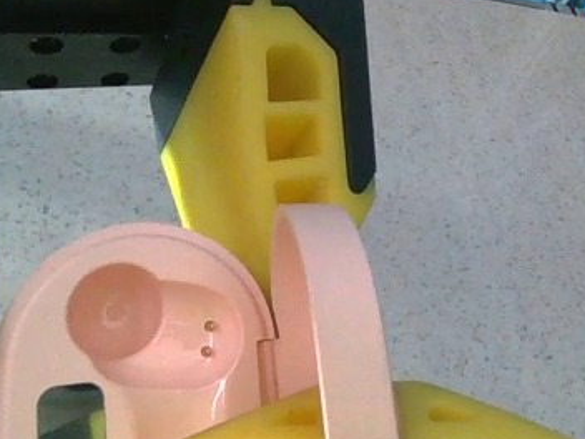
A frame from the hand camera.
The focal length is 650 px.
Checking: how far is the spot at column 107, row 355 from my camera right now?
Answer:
Estimated at 99 mm.
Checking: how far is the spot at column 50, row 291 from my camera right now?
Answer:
Estimated at 95 mm.
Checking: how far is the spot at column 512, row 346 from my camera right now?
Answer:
Estimated at 464 mm.
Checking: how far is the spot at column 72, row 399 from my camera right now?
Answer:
Estimated at 95 mm.
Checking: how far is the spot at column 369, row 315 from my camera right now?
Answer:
Estimated at 74 mm.
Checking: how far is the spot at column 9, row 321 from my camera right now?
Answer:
Estimated at 95 mm.
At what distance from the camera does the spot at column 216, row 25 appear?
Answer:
About 112 mm.
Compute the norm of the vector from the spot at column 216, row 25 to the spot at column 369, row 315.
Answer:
About 62 mm.
